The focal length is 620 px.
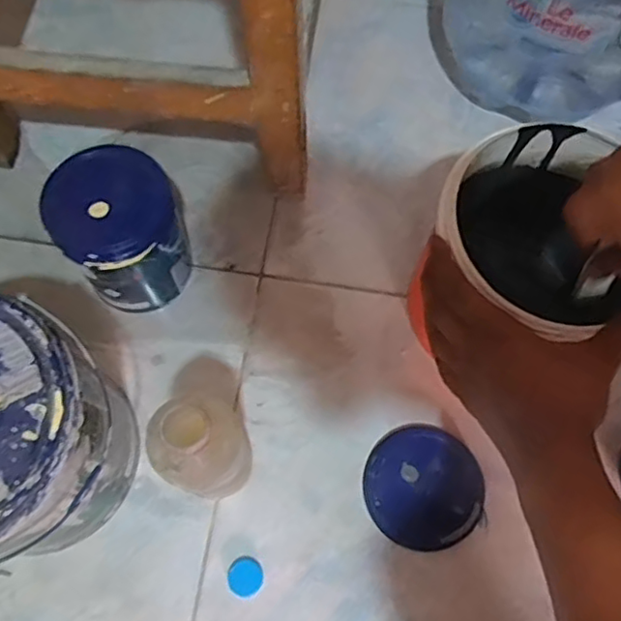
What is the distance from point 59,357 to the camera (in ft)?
1.370

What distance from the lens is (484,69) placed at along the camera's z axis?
70.2 centimetres

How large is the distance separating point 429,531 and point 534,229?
0.323 meters

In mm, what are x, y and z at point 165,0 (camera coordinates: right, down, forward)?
(-179, -385, 765)

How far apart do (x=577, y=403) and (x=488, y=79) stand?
44.0 cm

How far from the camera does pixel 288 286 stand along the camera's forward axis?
25.57 inches

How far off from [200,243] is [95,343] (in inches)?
5.96

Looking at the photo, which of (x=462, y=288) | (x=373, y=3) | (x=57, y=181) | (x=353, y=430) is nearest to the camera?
(x=462, y=288)

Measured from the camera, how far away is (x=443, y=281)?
0.452m

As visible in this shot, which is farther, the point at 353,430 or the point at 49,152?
the point at 49,152

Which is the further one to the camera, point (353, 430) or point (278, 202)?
point (278, 202)

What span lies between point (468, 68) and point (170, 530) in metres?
0.585

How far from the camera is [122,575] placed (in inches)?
21.51

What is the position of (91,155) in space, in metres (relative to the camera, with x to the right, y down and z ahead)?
(-0.191, -0.135, 0.537)

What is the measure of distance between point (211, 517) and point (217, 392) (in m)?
0.116

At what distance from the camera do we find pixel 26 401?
40.3 centimetres

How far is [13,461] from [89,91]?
0.335m

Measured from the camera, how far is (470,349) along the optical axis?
1.441 feet

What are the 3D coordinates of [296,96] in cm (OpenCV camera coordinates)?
(-1.2, -18.7, 53.7)

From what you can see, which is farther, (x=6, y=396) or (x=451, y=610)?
(x=451, y=610)

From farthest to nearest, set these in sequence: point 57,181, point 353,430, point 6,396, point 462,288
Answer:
point 353,430 > point 57,181 > point 462,288 > point 6,396

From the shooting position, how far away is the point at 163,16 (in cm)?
76.3

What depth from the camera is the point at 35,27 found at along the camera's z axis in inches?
29.87
